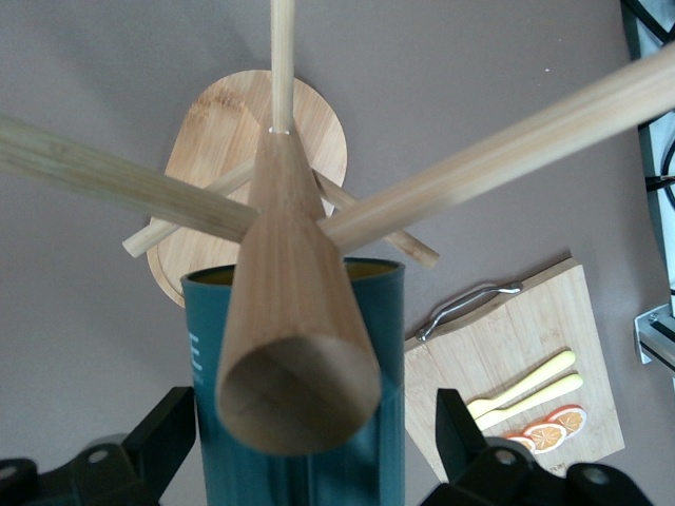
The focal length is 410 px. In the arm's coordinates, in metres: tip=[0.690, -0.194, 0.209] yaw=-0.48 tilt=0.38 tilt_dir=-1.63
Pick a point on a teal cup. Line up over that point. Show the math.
Teal cup: at (360, 473)
Going straight down, the gripper lands at: (288, 228)
Error right in the picture ~ 0.009 m
Error up in the picture ~ 0.023 m (measured parallel to the ground, though from here the point appears below the landing spot)
Picture right, in the arm's axes = (cos(yaw), sin(yaw)) = (cos(-0.48), sin(-0.48)) = (0.887, -0.462)
Picture up, in the arm's axes = (-sin(yaw), cos(yaw)) = (0.462, 0.887)
Move = error right * picture right + error up * picture up = 0.009 * (0.887, -0.462) + 0.023 * (0.462, 0.887) = (0.019, 0.016) m
Goal = tip + move = (0.690, -0.194) + (0.019, 0.016) = (0.709, -0.178) m
Distance to move = sqrt(0.019**2 + 0.016**2) = 0.025 m
Lined up already (within 0.02 m)? 0.025 >= 0.02, so no
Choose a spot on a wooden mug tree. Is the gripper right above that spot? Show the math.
Wooden mug tree: at (299, 374)
Going straight down, the gripper lands at: (288, 228)
Error right in the picture ~ -0.006 m (measured parallel to the ground, though from here the point appears right of the landing spot)
Error up in the picture ~ 0.086 m (measured parallel to the ground, though from here the point appears below the landing spot)
Picture right, in the arm's axes = (cos(yaw), sin(yaw)) = (cos(-0.48), sin(-0.48)) = (0.887, -0.462)
Picture up, in the arm's axes = (-sin(yaw), cos(yaw)) = (0.462, 0.887)
Move = error right * picture right + error up * picture up = -0.006 * (0.887, -0.462) + 0.086 * (0.462, 0.887) = (0.034, 0.079) m
Goal = tip + move = (0.690, -0.194) + (0.034, 0.079) = (0.724, -0.115) m
Distance to move = sqrt(0.034**2 + 0.079**2) = 0.086 m
Lined up (within 0.02 m)? 0.086 >= 0.02, so no
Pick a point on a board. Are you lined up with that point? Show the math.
Board: at (479, 353)
Going straight down, the gripper lands at: (288, 228)
Error right in the picture ~ 0.189 m
Error up in the picture ~ -0.152 m
Picture right, in the arm's axes = (cos(yaw), sin(yaw)) = (cos(-0.48), sin(-0.48)) = (0.887, -0.462)
Picture up, in the arm's axes = (-sin(yaw), cos(yaw)) = (0.462, 0.887)
Move = error right * picture right + error up * picture up = 0.189 * (0.887, -0.462) + (-0.152) * (0.462, 0.887) = (0.097, -0.222) m
Goal = tip + move = (0.690, -0.194) + (0.097, -0.222) = (0.787, -0.416) m
Distance to move = sqrt(0.097**2 + (-0.222)**2) = 0.242 m
Lined up (within 0.02 m)? 0.242 >= 0.02, so no
